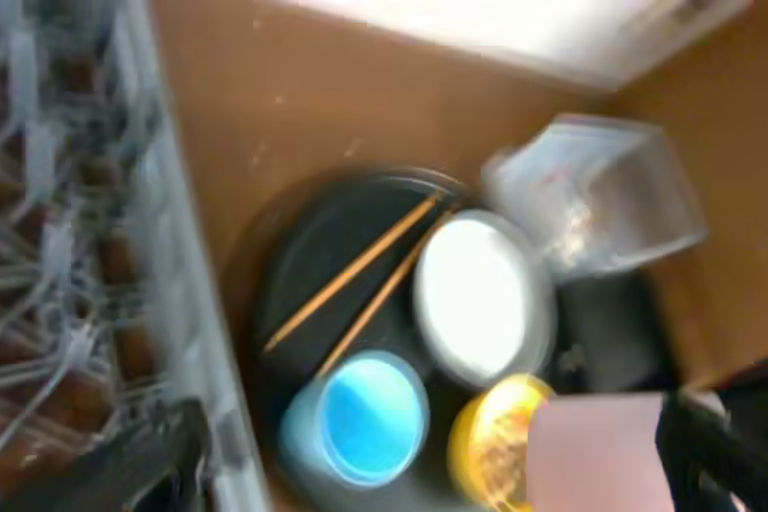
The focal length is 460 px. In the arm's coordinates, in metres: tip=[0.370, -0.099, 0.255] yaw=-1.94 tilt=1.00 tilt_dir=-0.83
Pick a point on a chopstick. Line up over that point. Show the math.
Chopstick: pixel (427, 205)
Where the gripper would land: (229, 434)
Offset right in the image ~ 0.191 m
Offset up in the image ~ 0.244 m
Image right, in the arm's axes = (cos(yaw), sin(yaw)) = (cos(-1.94), sin(-1.94)) = (-0.361, -0.933)
Image up, in the arm's axes = (-sin(yaw), cos(yaw)) = (0.933, -0.361)
Move = offset right * image right + offset up * image up = 0.191 * (-0.361, -0.933) + 0.244 * (0.933, -0.361) = (0.159, -0.266) m
Goal = tip + move = (0.370, -0.099) + (0.159, -0.266) = (0.529, -0.365) m
Distance to move = sqrt(0.159**2 + (-0.266)**2) = 0.310 m
Lined up before the move (within 0.02 m)? 0.310 >= 0.02, so no
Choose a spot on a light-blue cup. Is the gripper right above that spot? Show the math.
Light-blue cup: pixel (354, 424)
Where the gripper would land: (229, 434)
Offset right in the image ~ 0.101 m
Offset up in the image ~ 0.011 m
Image right, in the arm's axes = (cos(yaw), sin(yaw)) = (cos(-1.94), sin(-1.94)) = (-0.361, -0.933)
Image up, in the arm's axes = (-sin(yaw), cos(yaw)) = (0.933, -0.361)
Move = offset right * image right + offset up * image up = 0.101 * (-0.361, -0.933) + 0.011 * (0.933, -0.361) = (-0.026, -0.098) m
Goal = tip + move = (0.370, -0.099) + (-0.026, -0.098) = (0.344, -0.197) m
Distance to move = sqrt((-0.026)**2 + (-0.098)**2) = 0.101 m
Lined up (within 0.02 m)? 0.101 >= 0.02, so no
